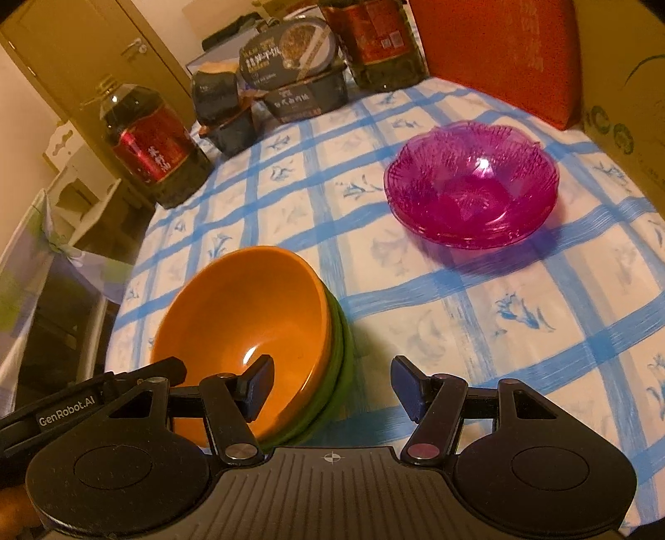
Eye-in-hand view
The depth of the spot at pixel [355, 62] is 20 inches.
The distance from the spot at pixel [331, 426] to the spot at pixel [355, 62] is 24 inches.
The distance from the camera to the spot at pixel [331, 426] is 10 inches.
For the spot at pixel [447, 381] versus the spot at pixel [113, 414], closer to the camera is the spot at pixel [113, 414].
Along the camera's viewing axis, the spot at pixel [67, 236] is 50 inches out.
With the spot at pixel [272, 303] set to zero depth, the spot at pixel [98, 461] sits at -7 inches.
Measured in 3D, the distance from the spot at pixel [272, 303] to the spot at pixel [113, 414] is 7 inches.
